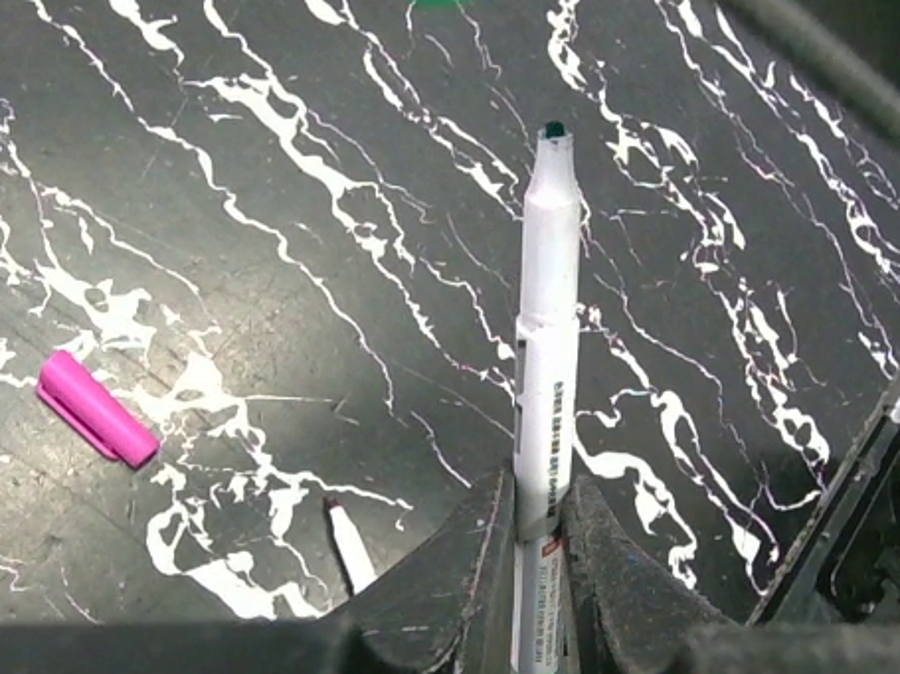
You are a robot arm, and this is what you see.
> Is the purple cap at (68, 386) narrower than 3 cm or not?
yes
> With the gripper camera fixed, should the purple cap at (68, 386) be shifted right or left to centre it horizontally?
right
